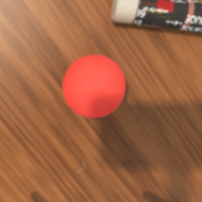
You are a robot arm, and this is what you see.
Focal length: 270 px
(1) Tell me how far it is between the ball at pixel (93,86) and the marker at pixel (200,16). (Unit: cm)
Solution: roughly 8.1 cm
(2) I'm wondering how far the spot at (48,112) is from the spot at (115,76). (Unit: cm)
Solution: roughly 6.0 cm
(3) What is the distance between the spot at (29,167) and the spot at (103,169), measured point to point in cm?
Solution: roughly 5.7 cm
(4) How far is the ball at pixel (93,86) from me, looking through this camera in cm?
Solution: roughly 15.9 cm
